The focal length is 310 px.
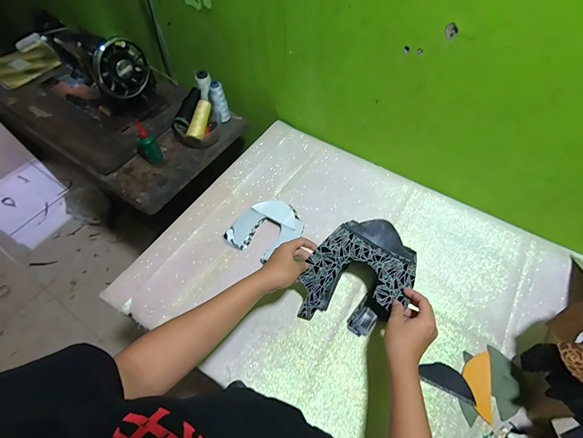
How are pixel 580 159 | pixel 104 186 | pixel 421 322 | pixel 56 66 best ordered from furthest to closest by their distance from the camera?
pixel 56 66 → pixel 104 186 → pixel 580 159 → pixel 421 322

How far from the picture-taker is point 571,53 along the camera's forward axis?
0.425 meters

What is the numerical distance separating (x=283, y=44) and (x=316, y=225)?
417 millimetres

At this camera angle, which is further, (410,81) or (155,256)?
(155,256)

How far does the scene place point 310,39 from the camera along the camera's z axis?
25.84 inches

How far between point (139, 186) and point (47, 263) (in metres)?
1.069

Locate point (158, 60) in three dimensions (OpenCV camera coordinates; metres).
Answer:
(-0.446, -0.530, 1.030)

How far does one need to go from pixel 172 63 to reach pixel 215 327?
0.913 m

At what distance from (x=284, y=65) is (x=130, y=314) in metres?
0.650

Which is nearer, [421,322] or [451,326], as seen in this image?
[421,322]

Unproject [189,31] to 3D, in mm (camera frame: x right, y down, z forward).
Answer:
(-292, -536, 882)

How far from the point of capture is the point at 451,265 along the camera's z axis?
2.102ft

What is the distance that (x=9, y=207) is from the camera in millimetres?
1691

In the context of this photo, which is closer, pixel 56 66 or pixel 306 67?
pixel 306 67

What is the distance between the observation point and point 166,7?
829 millimetres

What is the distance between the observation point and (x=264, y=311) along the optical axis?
59.4 centimetres

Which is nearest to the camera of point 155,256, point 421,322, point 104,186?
point 421,322

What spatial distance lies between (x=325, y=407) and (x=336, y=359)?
0.077 meters

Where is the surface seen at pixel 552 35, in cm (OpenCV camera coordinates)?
(35.6, -25.1, 42.1)

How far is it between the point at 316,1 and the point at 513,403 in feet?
2.582

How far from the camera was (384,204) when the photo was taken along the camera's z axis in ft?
2.394

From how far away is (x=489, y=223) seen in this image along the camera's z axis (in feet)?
2.234

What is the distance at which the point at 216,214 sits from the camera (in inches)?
28.17
